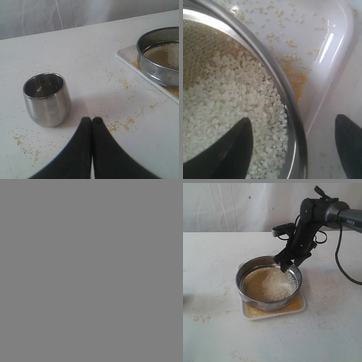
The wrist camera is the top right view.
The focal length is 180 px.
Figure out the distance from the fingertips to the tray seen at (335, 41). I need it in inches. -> 3.1
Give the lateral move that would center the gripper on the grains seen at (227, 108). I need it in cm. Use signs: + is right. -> -5.2
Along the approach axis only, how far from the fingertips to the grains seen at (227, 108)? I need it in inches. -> 1.3
